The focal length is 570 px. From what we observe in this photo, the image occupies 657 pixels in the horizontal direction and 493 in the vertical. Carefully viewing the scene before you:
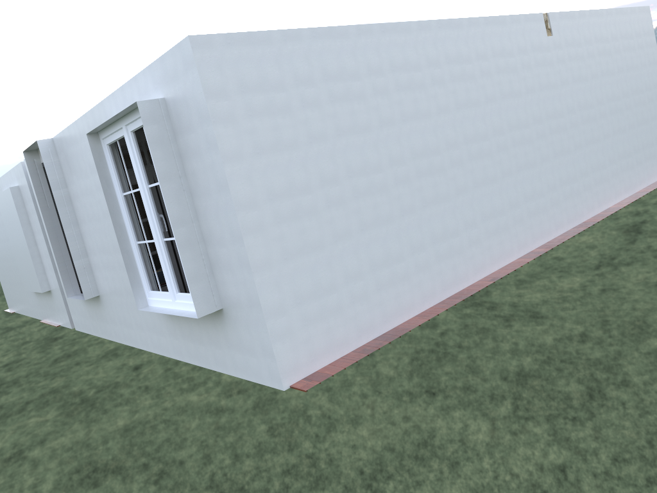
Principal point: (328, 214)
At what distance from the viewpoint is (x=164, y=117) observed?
5.06m

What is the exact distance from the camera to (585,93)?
848 cm

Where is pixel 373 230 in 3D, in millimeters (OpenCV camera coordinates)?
(438, 158, 5579)

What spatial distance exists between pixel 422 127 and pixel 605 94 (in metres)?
4.40

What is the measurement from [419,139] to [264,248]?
7.50 feet

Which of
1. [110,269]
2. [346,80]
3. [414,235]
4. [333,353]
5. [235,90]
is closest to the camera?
[235,90]

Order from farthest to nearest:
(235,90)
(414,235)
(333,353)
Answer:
(414,235), (333,353), (235,90)

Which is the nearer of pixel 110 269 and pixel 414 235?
pixel 414 235

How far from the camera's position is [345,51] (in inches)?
218

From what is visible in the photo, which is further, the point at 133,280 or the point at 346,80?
the point at 133,280

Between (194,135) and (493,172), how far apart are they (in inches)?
148

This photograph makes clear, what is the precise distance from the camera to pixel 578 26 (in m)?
8.51

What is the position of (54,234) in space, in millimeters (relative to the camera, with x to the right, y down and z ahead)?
(-4212, 306, 8745)

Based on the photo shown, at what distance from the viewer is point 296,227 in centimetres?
501

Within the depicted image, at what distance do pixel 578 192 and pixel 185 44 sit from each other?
19.7 ft

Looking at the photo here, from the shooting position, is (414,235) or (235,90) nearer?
(235,90)

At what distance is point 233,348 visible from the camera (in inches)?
210

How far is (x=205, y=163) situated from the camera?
4.81m

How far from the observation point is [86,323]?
29.9ft

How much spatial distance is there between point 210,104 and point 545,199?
16.1 ft

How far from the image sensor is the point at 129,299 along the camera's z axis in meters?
7.21

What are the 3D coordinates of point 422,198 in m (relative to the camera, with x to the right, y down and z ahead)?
(1.00, -0.17, 6.06)

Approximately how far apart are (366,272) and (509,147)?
2880 mm
